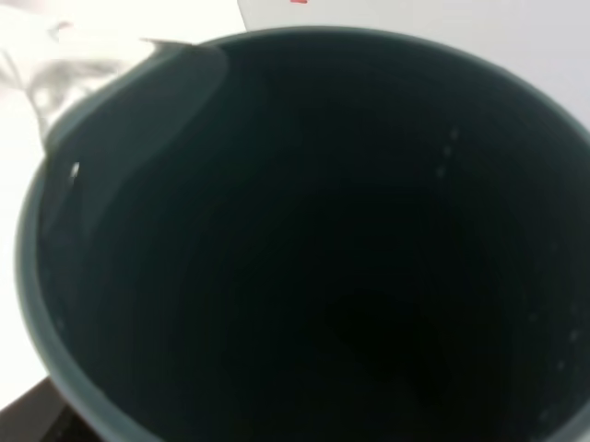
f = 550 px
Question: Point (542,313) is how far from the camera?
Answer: 10.7 cm

